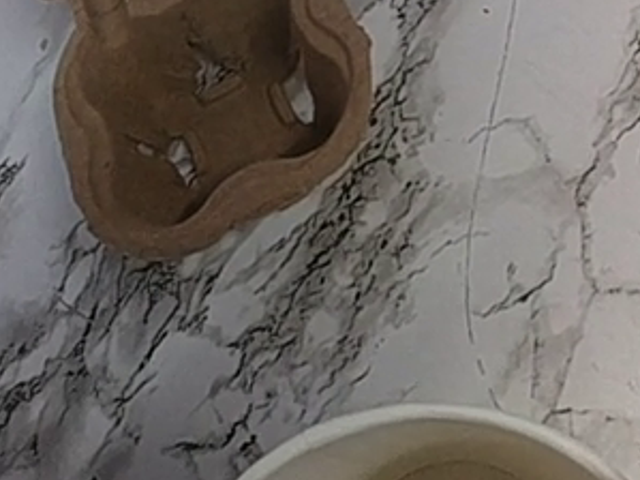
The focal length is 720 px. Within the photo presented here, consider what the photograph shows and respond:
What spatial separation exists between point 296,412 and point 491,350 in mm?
66

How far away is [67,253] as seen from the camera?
0.267 metres

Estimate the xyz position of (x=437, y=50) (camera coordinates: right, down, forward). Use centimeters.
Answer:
(4.2, -6.9, 25.4)

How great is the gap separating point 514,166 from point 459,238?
3.2cm

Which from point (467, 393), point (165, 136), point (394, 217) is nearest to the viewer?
point (467, 393)

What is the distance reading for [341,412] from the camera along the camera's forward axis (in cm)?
22.8

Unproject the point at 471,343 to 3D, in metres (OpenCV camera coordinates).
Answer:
(0.048, 0.033, 0.224)

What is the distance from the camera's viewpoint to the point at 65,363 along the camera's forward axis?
0.256 meters

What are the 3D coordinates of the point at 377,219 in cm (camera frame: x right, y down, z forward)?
(1.9, -0.7, 24.3)

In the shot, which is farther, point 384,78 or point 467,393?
point 384,78

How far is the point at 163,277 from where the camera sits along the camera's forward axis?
256mm

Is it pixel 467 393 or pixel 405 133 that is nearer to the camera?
pixel 467 393

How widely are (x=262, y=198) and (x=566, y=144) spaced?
0.348ft

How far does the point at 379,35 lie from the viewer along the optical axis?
0.857 ft

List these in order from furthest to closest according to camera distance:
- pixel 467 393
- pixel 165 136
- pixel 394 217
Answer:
pixel 165 136, pixel 394 217, pixel 467 393

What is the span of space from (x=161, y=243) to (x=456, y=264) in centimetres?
9.4

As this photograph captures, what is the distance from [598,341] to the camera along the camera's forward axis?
0.215 m

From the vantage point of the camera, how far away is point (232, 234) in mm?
254

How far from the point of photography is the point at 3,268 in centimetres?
27.3

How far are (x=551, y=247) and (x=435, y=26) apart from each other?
0.306ft

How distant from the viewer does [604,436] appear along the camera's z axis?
207 mm

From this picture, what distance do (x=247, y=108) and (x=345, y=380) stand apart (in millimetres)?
105

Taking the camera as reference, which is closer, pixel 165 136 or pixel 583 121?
pixel 583 121
